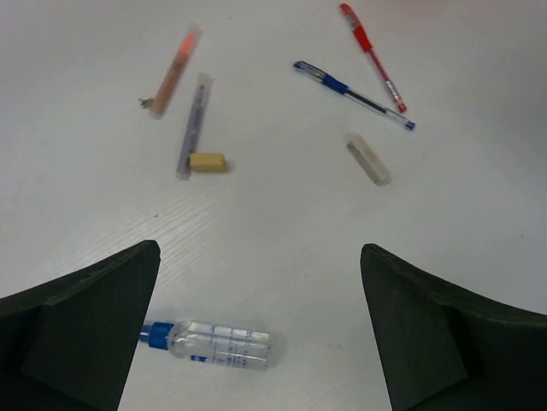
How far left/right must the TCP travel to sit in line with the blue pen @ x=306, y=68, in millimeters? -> right: 44
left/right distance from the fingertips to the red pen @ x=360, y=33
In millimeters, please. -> right: 107
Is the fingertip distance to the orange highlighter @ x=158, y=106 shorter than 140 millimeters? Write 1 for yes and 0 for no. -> 0
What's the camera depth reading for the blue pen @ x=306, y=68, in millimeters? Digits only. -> 369
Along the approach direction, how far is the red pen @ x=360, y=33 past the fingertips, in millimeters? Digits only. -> 318
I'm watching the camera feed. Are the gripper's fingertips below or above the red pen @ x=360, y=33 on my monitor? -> below
